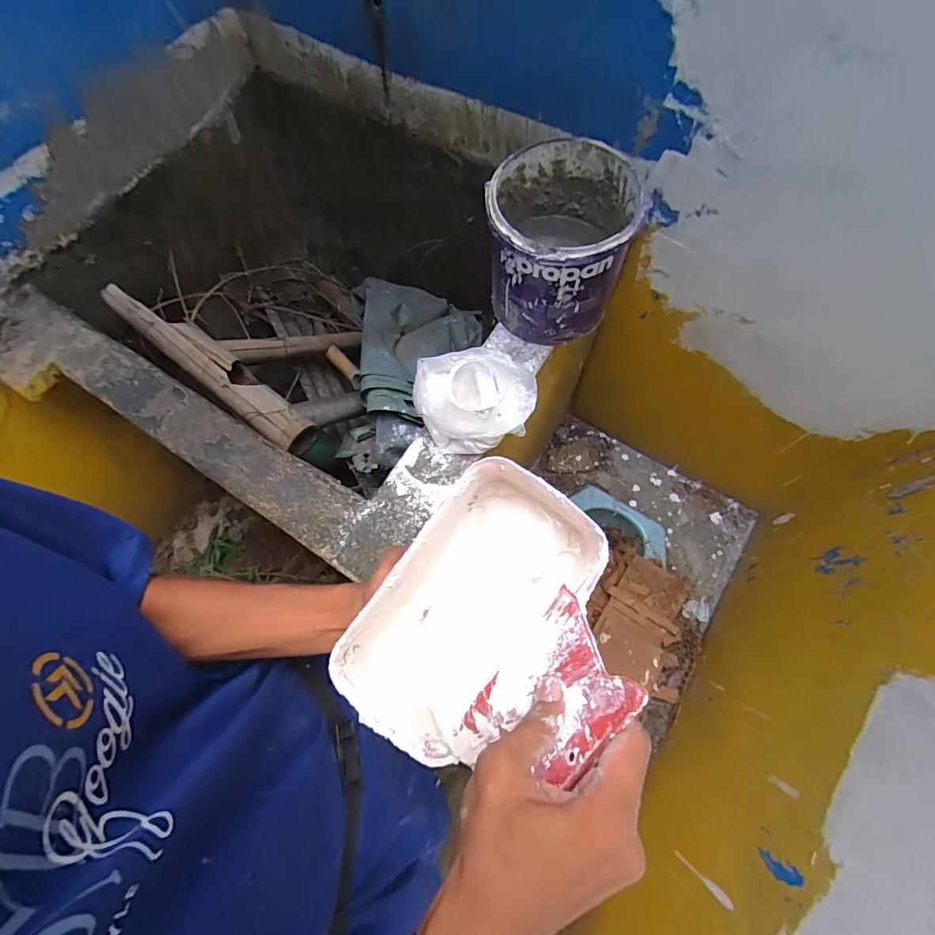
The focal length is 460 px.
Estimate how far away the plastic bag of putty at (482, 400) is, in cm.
62.1
